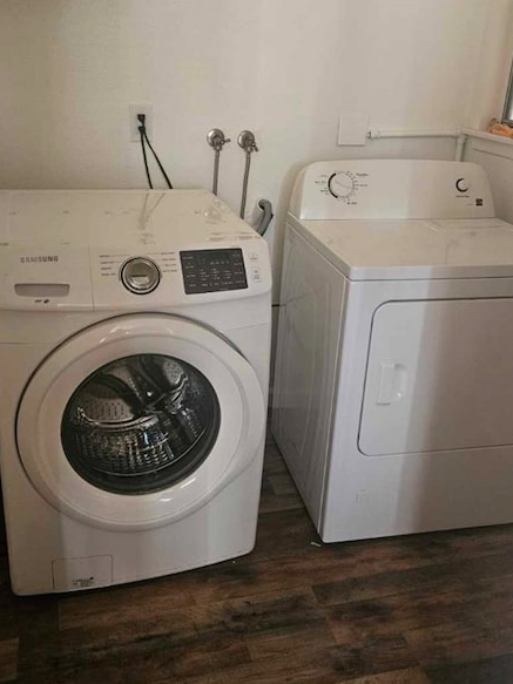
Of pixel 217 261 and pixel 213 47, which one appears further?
pixel 213 47

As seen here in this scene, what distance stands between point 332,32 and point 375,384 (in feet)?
3.79

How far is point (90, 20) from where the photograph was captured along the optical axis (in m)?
1.91

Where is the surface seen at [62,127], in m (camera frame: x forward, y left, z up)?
(2.00, 0.58, 0.65)

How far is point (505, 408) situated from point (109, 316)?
1.13 m

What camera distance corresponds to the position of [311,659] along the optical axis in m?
1.61

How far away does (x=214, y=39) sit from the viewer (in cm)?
203

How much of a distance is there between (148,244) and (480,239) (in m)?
1.01

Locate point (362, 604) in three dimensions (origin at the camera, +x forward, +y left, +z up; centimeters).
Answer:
(177, -27, -67)

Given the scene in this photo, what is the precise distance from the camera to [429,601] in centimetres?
180

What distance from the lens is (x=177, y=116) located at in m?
2.09

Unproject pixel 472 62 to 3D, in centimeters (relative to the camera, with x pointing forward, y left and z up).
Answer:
(227, -74, 96)

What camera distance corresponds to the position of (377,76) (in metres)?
2.21

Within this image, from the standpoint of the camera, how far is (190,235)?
5.18 feet

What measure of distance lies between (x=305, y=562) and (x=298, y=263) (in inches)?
34.0

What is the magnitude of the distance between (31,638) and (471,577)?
1.15m

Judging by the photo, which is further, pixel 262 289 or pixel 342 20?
pixel 342 20

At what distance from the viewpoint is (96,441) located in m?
1.68

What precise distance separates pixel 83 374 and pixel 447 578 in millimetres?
1139

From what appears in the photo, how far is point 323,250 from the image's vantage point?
1.83 m

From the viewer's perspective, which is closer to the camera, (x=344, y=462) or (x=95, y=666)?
(x=95, y=666)
